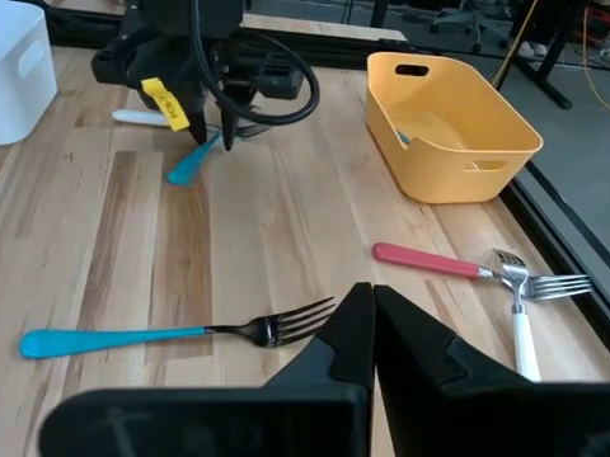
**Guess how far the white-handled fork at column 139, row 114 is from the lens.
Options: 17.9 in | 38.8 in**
17.9 in

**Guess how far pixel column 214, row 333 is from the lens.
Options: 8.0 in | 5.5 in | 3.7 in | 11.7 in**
11.7 in

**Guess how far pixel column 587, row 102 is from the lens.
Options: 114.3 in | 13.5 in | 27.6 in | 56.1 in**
114.3 in

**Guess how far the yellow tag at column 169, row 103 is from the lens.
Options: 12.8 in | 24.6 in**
12.8 in

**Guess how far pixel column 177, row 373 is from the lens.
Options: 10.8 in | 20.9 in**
10.8 in

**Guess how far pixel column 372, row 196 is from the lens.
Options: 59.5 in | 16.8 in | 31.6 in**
16.8 in

